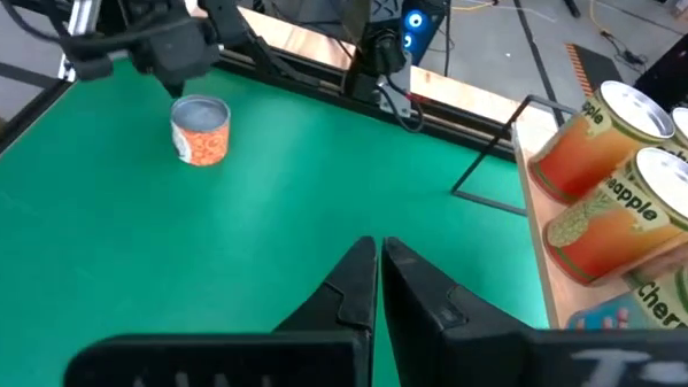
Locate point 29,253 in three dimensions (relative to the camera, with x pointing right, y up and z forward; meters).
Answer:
(-0.287, -0.055, 0.341)

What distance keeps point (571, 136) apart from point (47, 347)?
0.48 metres

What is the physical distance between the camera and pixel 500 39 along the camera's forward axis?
2.95 m

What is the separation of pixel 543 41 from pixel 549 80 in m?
0.64

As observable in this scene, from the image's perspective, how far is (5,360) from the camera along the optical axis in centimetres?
29.2

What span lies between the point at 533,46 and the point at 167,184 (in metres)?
3.39

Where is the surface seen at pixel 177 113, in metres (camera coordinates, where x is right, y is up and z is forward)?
(-0.185, 0.089, 0.416)

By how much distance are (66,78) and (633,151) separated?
0.60m

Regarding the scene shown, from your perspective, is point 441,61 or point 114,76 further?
point 441,61

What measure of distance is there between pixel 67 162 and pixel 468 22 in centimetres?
318.4

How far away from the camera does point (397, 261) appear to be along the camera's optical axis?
3.44 inches

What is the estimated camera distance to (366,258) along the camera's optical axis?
0.288 ft

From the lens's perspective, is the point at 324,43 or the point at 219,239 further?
the point at 324,43

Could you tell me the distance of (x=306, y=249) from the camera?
16.53 inches

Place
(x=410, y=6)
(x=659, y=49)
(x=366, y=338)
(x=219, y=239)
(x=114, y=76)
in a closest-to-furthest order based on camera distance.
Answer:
1. (x=366, y=338)
2. (x=219, y=239)
3. (x=114, y=76)
4. (x=410, y=6)
5. (x=659, y=49)

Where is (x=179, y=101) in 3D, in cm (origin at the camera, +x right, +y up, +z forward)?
(-18.5, 10.4, 42.2)

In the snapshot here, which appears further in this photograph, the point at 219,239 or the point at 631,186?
the point at 219,239

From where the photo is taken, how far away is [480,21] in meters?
3.06

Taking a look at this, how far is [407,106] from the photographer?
59.0 centimetres

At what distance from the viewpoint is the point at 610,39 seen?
11.991ft

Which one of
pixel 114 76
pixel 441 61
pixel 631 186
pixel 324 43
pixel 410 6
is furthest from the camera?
pixel 441 61

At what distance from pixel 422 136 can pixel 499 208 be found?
0.530 ft

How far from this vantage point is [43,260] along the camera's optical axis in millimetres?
341
